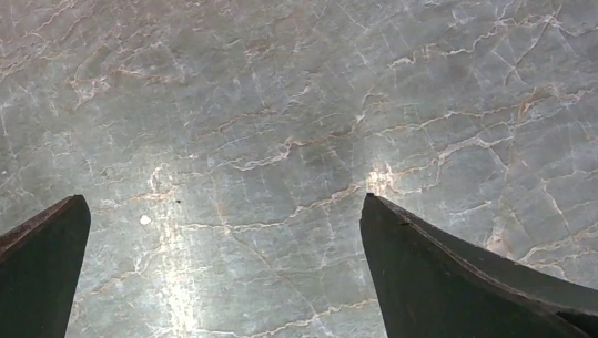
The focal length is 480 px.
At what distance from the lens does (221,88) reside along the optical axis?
31.0cm

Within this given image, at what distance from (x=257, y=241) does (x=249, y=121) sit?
7.9cm

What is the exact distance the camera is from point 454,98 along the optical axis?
30.6cm

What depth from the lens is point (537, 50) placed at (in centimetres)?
30.3

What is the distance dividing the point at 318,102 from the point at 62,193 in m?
0.189

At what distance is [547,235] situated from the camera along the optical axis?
308 millimetres

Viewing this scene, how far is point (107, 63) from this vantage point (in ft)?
1.024

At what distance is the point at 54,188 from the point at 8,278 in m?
0.257

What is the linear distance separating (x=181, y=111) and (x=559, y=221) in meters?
0.242

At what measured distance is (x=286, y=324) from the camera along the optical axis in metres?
0.318

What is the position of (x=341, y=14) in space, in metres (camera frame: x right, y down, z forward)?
(0.026, -0.097, 0.305)

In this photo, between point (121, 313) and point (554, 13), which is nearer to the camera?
point (554, 13)

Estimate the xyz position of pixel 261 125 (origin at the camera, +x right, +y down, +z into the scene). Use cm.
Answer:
(-2.5, -2.8, 31.1)

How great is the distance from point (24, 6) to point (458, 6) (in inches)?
11.47

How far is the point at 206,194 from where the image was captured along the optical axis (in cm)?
31.5

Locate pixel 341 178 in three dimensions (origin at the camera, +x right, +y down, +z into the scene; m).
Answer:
(0.025, 0.006, 0.311)

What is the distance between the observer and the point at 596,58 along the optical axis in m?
0.302

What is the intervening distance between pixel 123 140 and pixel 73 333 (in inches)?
5.64

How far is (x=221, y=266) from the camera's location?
1.041 ft
